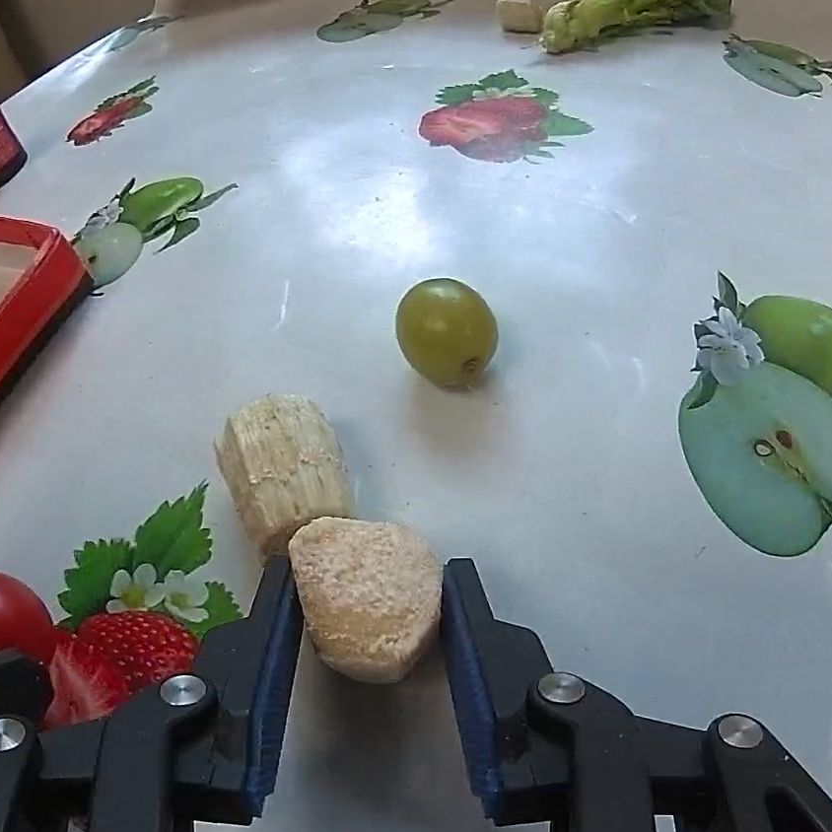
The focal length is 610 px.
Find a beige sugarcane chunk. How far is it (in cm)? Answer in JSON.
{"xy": [366, 595], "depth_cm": 10.5}
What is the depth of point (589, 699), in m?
0.075
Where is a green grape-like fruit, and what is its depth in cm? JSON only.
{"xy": [447, 332], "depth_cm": 14.7}
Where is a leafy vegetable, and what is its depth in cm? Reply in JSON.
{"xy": [637, 4], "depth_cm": 26.8}
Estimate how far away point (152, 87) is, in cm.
36.5
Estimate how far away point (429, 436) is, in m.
0.155
